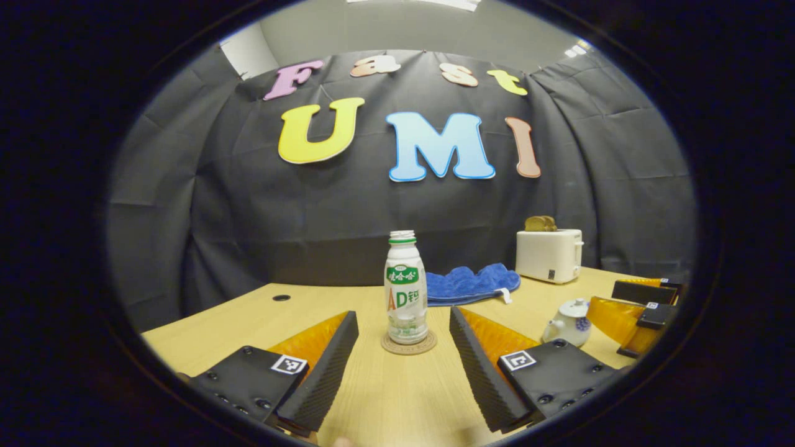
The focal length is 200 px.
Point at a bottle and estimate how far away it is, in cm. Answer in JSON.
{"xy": [407, 291], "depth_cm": 23.5}
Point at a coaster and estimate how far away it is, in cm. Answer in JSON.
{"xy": [409, 349], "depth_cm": 24.0}
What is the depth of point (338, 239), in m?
0.56
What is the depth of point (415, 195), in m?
0.57
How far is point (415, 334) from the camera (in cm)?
24.6
